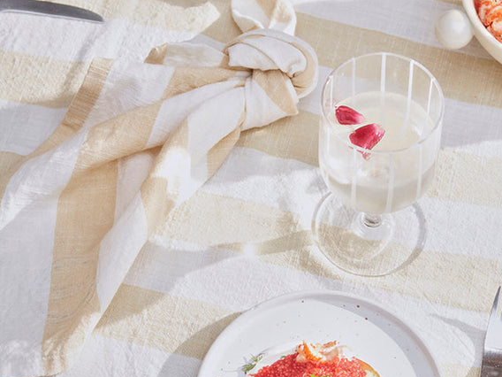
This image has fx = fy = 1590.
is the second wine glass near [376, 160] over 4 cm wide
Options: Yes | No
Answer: Yes
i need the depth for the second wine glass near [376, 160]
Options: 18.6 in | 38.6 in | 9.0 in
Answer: 38.6 in
